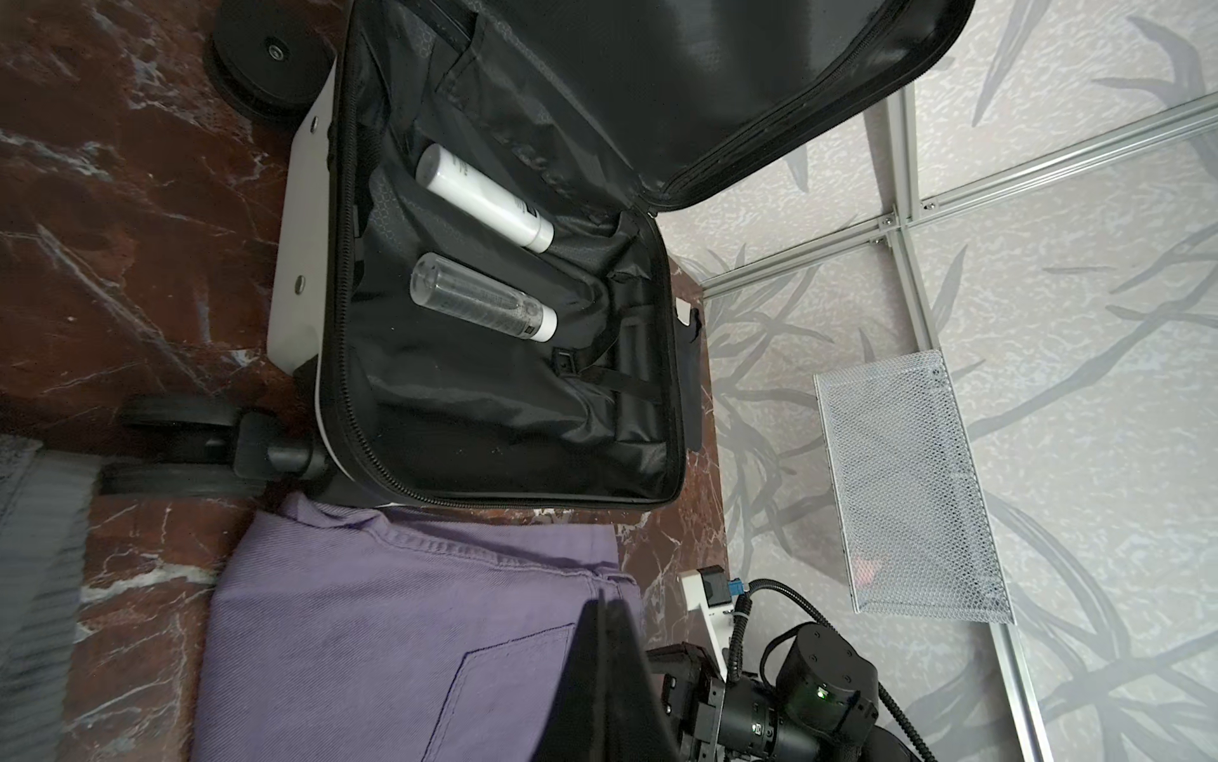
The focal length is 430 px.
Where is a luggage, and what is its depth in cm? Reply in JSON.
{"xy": [615, 109], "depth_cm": 42.0}
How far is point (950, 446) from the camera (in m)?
0.656
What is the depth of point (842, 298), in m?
0.831
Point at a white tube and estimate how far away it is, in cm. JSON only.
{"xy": [446, 176], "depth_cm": 35.9}
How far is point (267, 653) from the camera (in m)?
0.227
